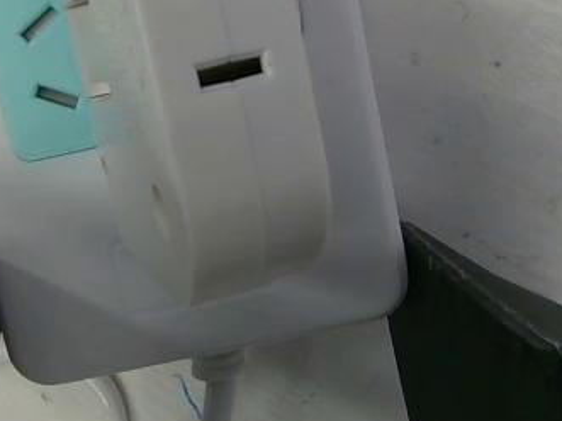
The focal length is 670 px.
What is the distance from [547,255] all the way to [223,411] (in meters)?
0.08

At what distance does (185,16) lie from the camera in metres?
0.08

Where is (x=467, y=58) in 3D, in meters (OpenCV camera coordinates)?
(0.039, -0.032, 0.142)

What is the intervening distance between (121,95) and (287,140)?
27mm

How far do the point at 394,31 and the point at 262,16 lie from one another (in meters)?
0.07

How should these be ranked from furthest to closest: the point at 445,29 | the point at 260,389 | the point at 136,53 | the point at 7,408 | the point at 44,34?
the point at 7,408, the point at 260,389, the point at 445,29, the point at 44,34, the point at 136,53

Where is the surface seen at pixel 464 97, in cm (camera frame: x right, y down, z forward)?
(3.8, -2.4, 14.5)

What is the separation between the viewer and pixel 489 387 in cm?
9.9

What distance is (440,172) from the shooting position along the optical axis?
0.493 feet

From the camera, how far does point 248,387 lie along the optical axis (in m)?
0.18

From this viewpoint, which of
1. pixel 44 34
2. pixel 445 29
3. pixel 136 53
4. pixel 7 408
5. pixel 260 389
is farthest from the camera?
pixel 7 408

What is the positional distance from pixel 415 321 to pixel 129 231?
0.06 meters

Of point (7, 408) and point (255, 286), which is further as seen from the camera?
point (7, 408)

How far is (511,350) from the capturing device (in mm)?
92

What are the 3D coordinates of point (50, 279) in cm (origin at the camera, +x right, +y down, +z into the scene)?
(-4.3, 1.3, 12.0)

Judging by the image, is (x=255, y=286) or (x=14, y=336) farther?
(x=14, y=336)

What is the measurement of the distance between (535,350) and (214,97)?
49mm

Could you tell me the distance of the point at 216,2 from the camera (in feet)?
0.26

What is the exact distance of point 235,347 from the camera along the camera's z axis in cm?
12.7

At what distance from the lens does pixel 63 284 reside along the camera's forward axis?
121 mm

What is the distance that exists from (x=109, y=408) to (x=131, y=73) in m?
0.13

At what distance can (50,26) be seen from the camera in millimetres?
113

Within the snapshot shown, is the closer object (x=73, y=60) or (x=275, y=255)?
(x=275, y=255)
